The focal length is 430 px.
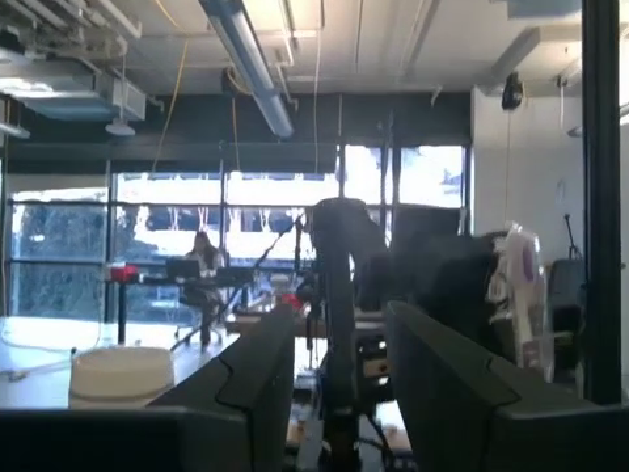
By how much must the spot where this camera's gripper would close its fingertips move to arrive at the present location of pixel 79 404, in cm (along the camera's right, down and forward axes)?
(-24.3, 14.9, 30.5)

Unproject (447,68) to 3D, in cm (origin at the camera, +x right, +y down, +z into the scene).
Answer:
(135.9, -170.9, 436.5)

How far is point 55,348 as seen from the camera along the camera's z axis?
12.893 feet

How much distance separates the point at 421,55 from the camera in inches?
162.43

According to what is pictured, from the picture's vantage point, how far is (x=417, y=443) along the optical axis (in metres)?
0.084

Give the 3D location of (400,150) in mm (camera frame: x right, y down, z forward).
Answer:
(968, -970, 4828)

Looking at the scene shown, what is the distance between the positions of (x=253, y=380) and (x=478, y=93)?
16.845 ft

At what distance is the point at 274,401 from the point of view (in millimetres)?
70

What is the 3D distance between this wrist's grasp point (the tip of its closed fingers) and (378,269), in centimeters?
31.1

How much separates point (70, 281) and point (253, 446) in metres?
5.543

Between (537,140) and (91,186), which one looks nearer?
(537,140)

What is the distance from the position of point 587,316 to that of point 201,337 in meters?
4.001

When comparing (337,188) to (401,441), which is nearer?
(401,441)

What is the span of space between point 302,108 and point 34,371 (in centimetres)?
370.3

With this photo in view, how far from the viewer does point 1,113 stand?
4.659 metres

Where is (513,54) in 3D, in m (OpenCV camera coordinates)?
(1.844, -1.688, 3.968)

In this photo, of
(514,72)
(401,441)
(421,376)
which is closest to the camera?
(421,376)

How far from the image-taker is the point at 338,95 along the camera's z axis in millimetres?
4919

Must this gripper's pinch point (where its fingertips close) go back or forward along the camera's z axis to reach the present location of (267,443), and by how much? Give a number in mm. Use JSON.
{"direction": "back", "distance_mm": 43}

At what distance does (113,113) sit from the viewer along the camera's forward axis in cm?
464.1

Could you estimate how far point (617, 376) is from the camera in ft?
1.889

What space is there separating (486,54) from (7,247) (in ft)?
18.506

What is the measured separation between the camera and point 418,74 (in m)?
4.466

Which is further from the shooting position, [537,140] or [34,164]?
[34,164]

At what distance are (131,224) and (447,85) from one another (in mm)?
3888

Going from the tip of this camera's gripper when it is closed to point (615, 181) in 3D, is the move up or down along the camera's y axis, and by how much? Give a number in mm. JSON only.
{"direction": "up", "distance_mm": 95}

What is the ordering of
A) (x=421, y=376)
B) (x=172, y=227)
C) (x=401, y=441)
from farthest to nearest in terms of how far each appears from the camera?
(x=172, y=227) → (x=401, y=441) → (x=421, y=376)
